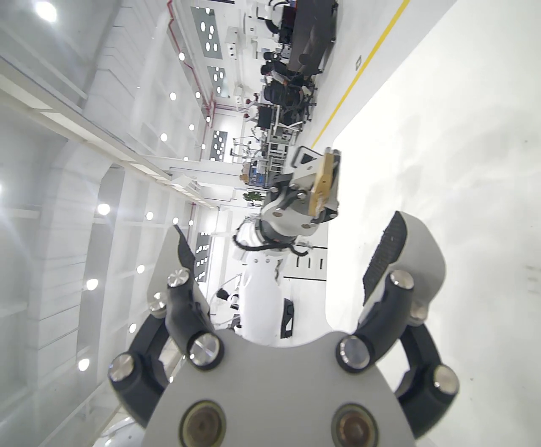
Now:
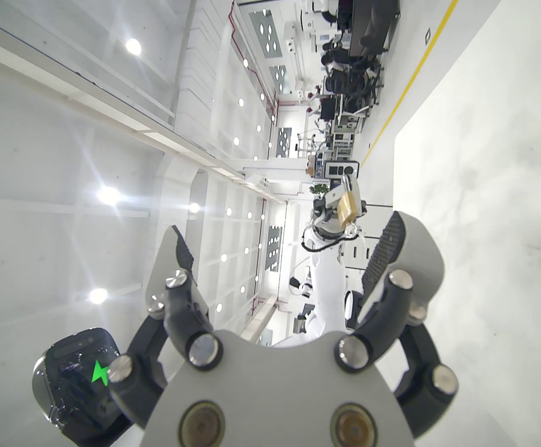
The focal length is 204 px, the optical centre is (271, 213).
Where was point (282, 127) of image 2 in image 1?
[218, 130]
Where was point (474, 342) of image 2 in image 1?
hidden
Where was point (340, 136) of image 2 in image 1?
[275, 146]
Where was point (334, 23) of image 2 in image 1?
[276, 34]
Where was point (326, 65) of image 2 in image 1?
[265, 76]
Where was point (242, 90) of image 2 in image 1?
[175, 84]
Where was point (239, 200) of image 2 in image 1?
[164, 203]
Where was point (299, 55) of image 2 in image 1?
[240, 62]
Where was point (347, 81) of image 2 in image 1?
[284, 94]
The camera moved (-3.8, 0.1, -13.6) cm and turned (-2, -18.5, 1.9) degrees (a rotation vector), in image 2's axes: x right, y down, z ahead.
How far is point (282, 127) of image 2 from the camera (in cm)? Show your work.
Match in image 1: (218, 130)
Lens distortion: small
Corrected for the turn = (218, 130) rotated by (2, 18.5, -1.9) degrees = (282, 125)
Parallax in y = 125 − 127 = -2 px, too small to triangulate
Depth by eye ≈ 616.3 cm
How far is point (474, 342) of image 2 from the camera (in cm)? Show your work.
Match in image 1: hidden, so can't triangulate
Depth by eye ≈ 28.6 cm
